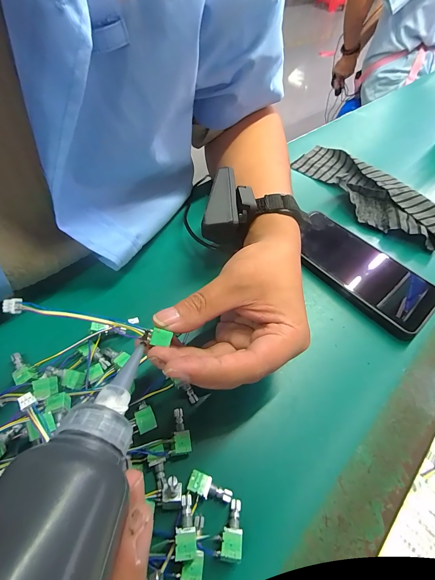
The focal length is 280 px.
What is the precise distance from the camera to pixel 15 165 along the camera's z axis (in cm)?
19.8

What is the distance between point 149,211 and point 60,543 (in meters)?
0.255

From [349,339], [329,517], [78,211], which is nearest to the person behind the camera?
[329,517]

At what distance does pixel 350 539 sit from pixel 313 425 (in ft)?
0.216

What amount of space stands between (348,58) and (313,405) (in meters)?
1.723

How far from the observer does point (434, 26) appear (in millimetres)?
1050

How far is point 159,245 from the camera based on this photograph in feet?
0.997

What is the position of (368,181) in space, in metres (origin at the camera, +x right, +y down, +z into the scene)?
(0.210, -0.151, 0.389)

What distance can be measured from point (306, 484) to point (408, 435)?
3.64 inches

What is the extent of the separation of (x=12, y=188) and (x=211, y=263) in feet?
0.571

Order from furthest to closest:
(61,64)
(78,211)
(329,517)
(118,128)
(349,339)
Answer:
(349,339) > (78,211) > (118,128) > (329,517) > (61,64)

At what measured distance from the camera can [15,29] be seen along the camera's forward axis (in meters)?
0.135

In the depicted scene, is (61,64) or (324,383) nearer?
(61,64)

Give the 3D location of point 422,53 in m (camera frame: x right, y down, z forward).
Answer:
(0.812, -0.932, 1.101)

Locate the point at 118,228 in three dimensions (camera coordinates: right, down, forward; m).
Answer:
(-0.088, -0.055, 0.249)

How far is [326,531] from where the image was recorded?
17.7 centimetres

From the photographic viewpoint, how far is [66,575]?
81 millimetres

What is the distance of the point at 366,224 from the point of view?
34.6 centimetres

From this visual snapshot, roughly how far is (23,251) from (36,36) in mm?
146

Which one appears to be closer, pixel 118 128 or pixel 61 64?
pixel 61 64

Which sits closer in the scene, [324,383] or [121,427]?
[121,427]

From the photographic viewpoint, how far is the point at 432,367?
24.7 centimetres

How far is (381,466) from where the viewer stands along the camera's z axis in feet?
0.656
